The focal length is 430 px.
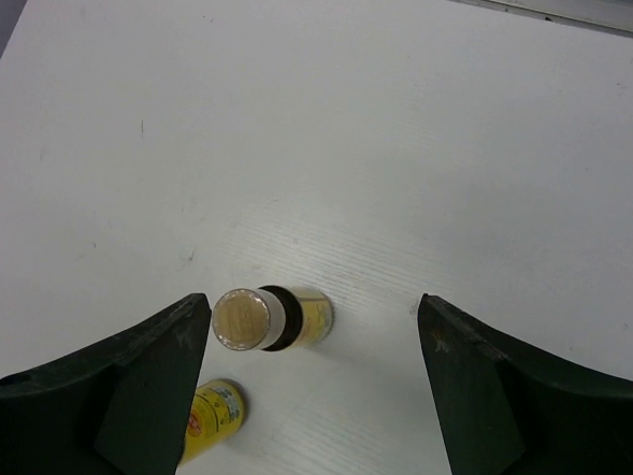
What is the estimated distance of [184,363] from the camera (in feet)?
0.395

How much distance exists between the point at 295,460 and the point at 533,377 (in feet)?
0.943

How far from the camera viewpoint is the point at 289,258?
343 millimetres

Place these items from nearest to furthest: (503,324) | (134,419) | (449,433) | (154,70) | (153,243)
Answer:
(134,419) < (449,433) < (503,324) < (153,243) < (154,70)

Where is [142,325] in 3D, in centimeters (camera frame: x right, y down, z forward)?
(-4.5, 2.3, 10.9)

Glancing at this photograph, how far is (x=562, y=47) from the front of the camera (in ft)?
1.102

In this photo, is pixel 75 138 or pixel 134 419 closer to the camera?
pixel 134 419

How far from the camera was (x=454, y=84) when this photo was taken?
0.346 meters

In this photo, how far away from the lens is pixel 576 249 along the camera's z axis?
0.308 metres

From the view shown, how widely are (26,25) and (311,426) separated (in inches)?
19.06

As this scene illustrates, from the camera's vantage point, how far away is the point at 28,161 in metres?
0.403

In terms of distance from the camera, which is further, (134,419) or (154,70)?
(154,70)

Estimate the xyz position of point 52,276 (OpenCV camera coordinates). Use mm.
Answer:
(-240, 36, 377)

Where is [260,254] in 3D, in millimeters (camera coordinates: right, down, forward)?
(-46, 14, 348)

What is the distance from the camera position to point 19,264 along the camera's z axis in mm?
385

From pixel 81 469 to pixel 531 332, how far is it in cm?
30.5

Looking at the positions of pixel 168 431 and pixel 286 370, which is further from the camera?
pixel 286 370

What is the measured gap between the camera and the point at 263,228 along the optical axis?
35.1 cm

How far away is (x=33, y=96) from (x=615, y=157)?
0.521 metres

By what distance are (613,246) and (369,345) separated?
190 mm

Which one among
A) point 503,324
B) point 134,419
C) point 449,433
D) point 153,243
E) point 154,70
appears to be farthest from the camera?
point 154,70

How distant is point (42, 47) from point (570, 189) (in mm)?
506

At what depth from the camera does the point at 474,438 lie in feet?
0.305
